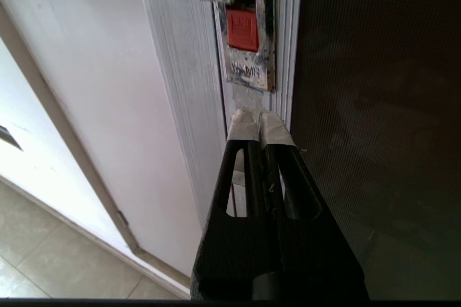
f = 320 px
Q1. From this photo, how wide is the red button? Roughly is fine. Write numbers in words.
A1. thirteen millimetres

